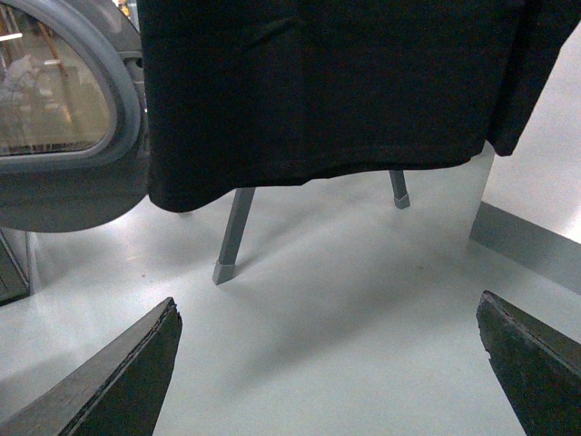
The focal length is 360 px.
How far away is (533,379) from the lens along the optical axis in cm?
8.0

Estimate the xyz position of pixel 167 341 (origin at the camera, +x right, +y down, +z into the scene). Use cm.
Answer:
(-3.1, 3.0, 9.0)

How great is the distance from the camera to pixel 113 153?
45.6cm

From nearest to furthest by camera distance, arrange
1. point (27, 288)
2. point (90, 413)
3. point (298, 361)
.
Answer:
point (90, 413) → point (298, 361) → point (27, 288)

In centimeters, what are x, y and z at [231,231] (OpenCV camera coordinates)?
(-12.5, 1.8, 76.9)

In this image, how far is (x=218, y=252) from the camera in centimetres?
101.2

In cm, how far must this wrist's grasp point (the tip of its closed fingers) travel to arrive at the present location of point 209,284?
82.5

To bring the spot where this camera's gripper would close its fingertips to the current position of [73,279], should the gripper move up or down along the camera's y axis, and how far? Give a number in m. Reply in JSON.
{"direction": "down", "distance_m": 0.124}

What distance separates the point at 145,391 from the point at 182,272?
2.922ft

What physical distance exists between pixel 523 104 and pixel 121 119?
481 mm

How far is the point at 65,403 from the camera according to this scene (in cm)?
6.4

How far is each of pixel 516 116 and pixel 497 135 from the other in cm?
3.1

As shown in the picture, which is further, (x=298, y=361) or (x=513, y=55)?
(x=298, y=361)

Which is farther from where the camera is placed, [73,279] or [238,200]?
[73,279]

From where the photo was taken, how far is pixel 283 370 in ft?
2.223

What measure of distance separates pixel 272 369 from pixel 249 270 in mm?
305

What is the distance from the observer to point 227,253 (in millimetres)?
810

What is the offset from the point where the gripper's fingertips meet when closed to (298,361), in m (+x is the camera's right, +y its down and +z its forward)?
(0.006, 0.245, 0.593)

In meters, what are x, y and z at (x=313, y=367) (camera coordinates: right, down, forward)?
(0.043, 0.275, 0.684)

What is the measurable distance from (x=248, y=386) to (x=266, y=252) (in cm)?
41.2

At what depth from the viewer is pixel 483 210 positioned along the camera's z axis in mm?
946

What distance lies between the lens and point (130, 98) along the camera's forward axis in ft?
1.429

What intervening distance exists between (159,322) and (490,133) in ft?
1.614

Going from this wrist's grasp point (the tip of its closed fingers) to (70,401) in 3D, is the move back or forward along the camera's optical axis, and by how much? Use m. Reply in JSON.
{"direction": "back", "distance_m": 0.037}

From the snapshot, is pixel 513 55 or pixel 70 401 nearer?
pixel 70 401

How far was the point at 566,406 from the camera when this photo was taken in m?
0.072

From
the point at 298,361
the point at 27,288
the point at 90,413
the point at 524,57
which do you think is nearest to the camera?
the point at 90,413
